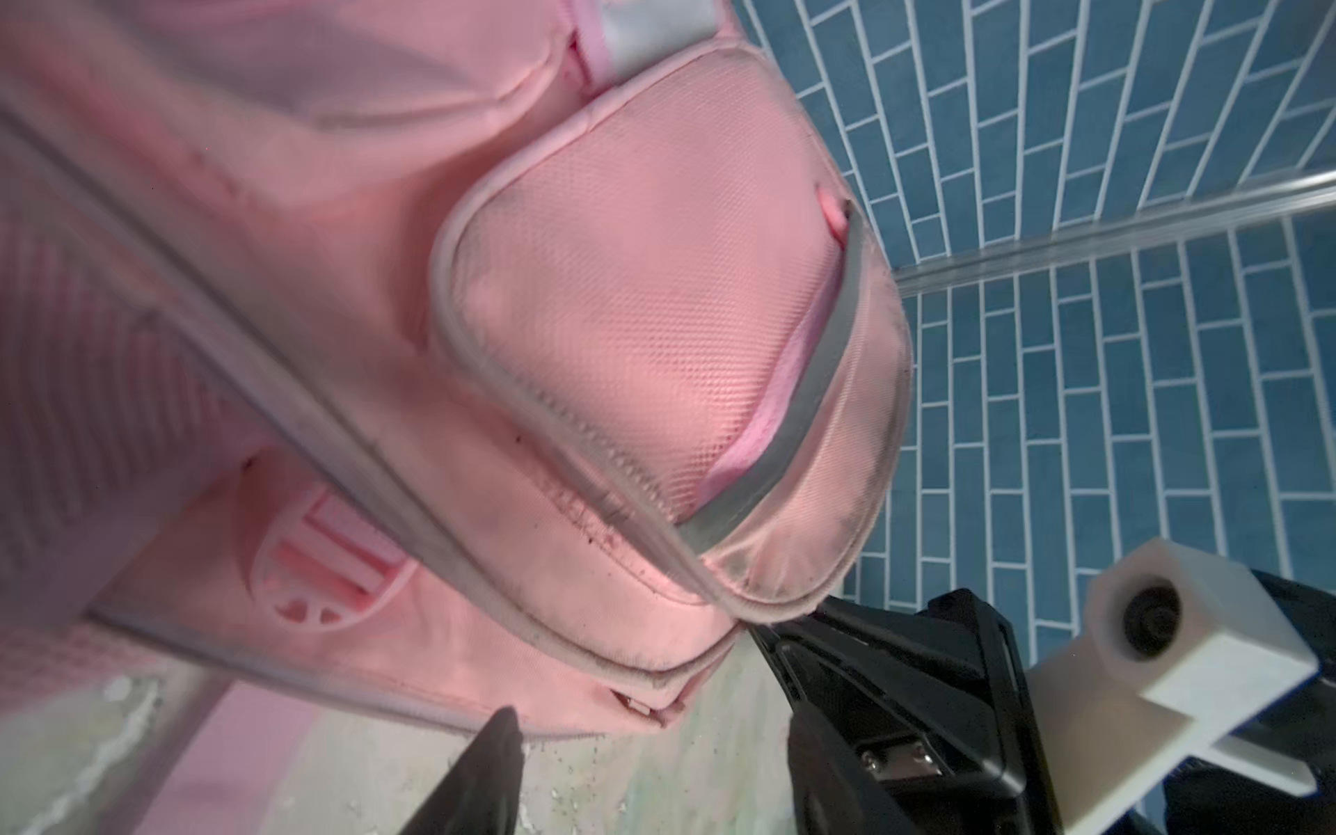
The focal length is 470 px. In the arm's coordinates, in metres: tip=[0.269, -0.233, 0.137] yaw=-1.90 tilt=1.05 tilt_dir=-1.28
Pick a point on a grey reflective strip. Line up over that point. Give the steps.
Grey reflective strip: pixel (651, 30)
Spot straight below the gripper: (436, 653)
Error right in the picture ≈ 0.044 m
Error up in the picture ≈ 0.188 m
Picture right, in the arm's axes = (cos(yaw), sin(yaw)) = (cos(-1.90), sin(-1.90)) = (-0.323, -0.946)
Picture up, in the arm's axes = (-sin(yaw), cos(yaw)) = (0.946, -0.323)
Move = error right * picture right + error up * picture up = 0.044 * (-0.323, -0.946) + 0.188 * (0.946, -0.323) = (0.164, -0.102) m
Goal = tip + move = (0.269, -0.233) + (0.164, -0.102) = (0.433, -0.335) m
Length of the move = sqrt(0.164^2 + (-0.102)^2) = 0.193 m
Lined up before moving (within 0.02 m)? 0.193 >= 0.02, so no
